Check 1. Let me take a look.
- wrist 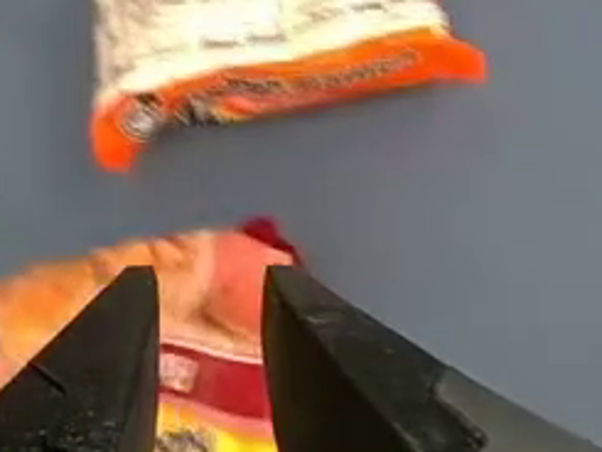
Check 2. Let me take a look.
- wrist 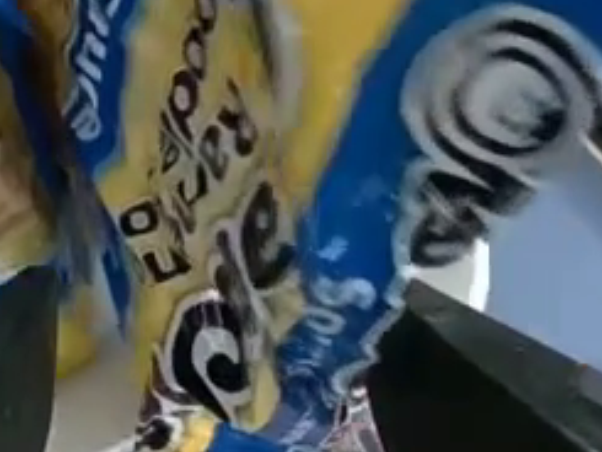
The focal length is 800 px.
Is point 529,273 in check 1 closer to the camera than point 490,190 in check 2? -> No.
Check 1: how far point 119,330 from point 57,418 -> Roughly 1.9 cm.
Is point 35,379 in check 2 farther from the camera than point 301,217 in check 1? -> No.
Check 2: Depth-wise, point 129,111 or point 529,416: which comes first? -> Point 529,416.
